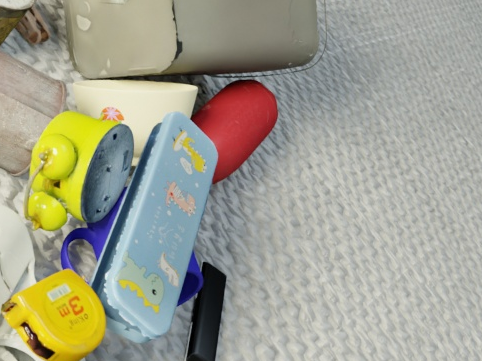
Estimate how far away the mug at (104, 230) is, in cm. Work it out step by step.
Endpoints: (64, 238), (203, 282)
True size ~ 12.1 cm
Size in pixels = sqrt((203 - 64)**2 + (282 - 238)**2) = 146 px
Focal length ~ 920 px
Depth = focal length * true size / size in pixels = 920 * 12.1 / 146 = 76.2 cm
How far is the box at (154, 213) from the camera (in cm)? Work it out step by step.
Endpoints: (188, 118), (121, 335)
True size ~ 17.7 cm
Size in pixels = sqrt((188 - 121)**2 + (335 - 118)**2) = 227 px
Depth = focal length * true size / size in pixels = 920 * 17.7 / 227 = 71.7 cm
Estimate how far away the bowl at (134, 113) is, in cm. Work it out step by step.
Endpoints: (72, 94), (197, 94)
True size ~ 11.9 cm
Size in pixels = 197 - 72 = 125 px
Depth = focal length * true size / size in pixels = 920 * 11.9 / 125 = 87.6 cm
